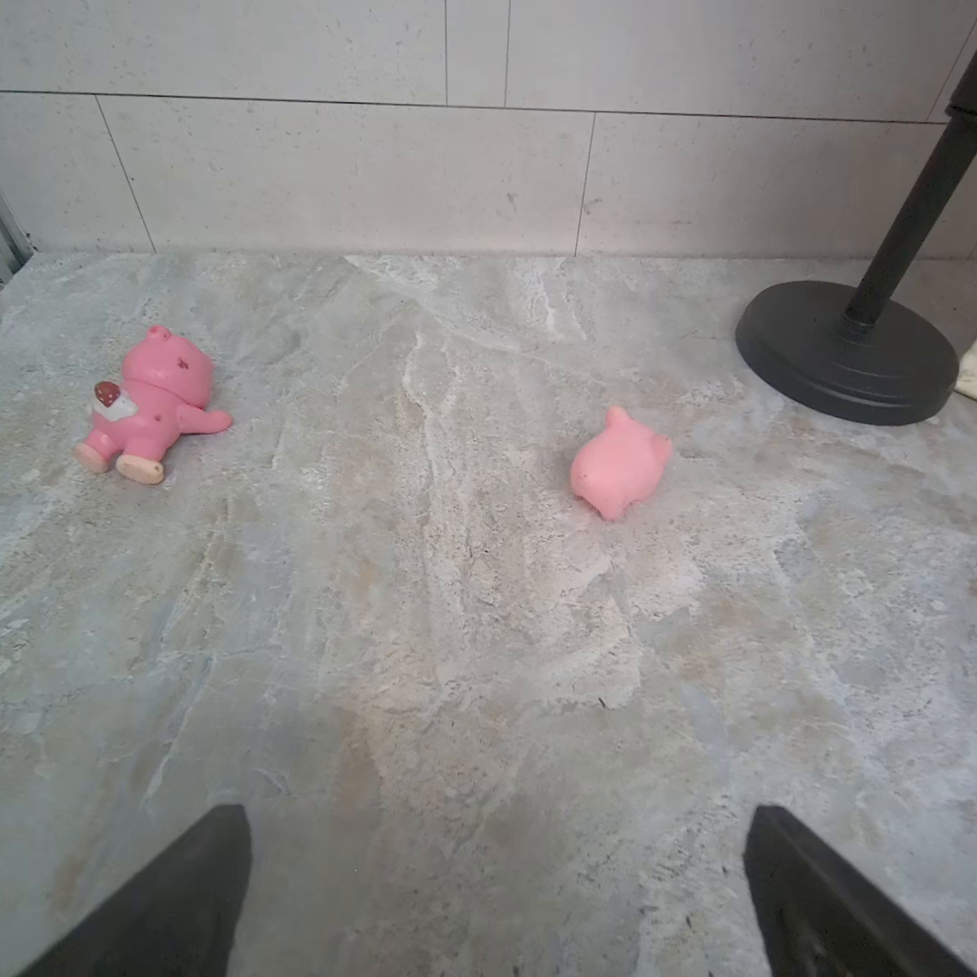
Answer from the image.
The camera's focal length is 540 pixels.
**Question:** Measure the gap from the fingertips to the black round stand seen at (x=845, y=351).
Options: 64 cm | 30 cm
**Answer:** 30 cm

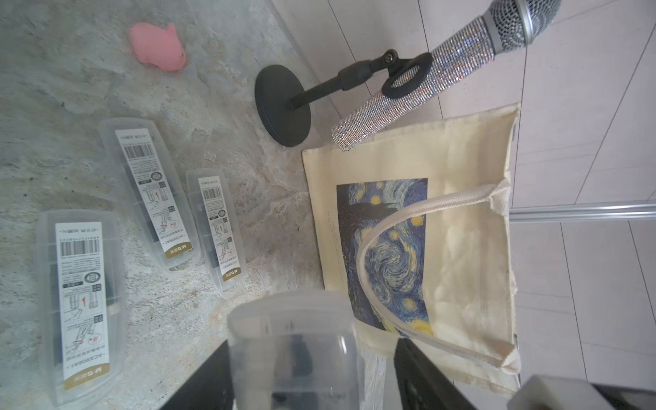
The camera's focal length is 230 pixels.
**Question:** Measure the gap from the fingertips to the pink toy seen at (x=155, y=43).
Options: 6 cm | 13 cm | 58 cm | 27 cm
**Answer:** 27 cm

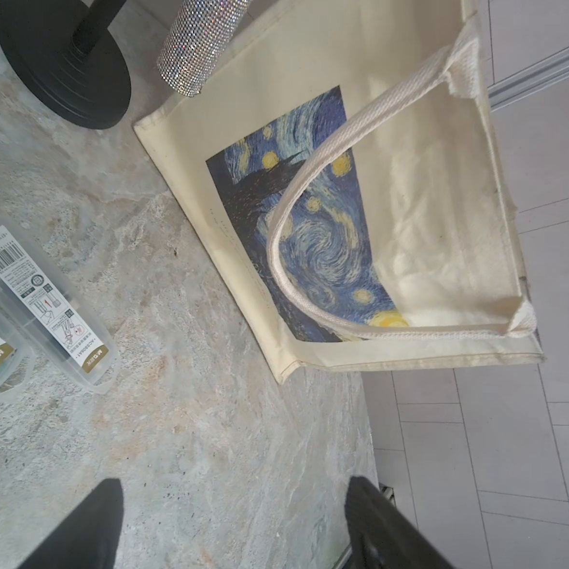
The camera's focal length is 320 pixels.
**Question:** Measure the gap from the fingertips to the black stand seen at (x=62, y=53).
Options: 34 cm | 18 cm
**Answer:** 34 cm

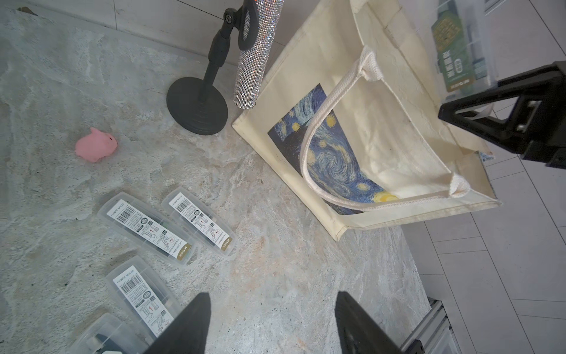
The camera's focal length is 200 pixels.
**Question:** Measure the gap from the fingertips to the black round stand seen at (x=201, y=113).
Options: 18 cm | 35 cm
**Answer:** 35 cm

